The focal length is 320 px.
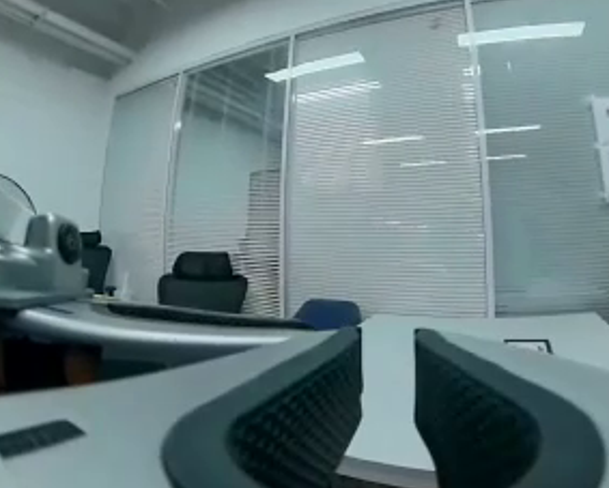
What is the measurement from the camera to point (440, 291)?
1393 millimetres

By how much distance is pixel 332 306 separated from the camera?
1552 mm

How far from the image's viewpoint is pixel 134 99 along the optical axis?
286.7 centimetres

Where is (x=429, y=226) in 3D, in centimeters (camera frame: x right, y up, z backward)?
(56.6, 6.6, -140.8)

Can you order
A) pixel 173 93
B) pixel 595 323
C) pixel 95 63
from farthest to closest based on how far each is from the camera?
pixel 95 63 → pixel 173 93 → pixel 595 323

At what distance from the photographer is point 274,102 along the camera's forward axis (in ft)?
6.241

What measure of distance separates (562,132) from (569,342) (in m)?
0.893

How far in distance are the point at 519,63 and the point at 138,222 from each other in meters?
2.931

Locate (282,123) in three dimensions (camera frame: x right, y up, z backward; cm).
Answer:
(-14.8, 70.9, -186.1)

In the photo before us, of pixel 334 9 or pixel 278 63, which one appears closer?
pixel 334 9

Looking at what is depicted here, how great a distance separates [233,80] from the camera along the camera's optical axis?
2.120 metres

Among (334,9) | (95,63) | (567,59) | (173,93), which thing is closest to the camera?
(567,59)

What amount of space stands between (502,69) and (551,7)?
45.2 centimetres

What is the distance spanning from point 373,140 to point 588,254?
3.767ft

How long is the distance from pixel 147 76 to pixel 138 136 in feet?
1.918

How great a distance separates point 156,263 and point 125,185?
84.4 cm

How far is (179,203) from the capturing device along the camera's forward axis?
7.883 ft

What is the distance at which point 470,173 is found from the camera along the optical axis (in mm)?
1289

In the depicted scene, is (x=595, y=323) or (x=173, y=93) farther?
(x=173, y=93)

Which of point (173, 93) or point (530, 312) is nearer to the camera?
point (530, 312)

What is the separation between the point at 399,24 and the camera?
1.440 m

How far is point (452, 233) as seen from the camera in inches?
53.12

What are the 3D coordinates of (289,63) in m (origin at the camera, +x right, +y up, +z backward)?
(-0.136, 1.113, -1.839)
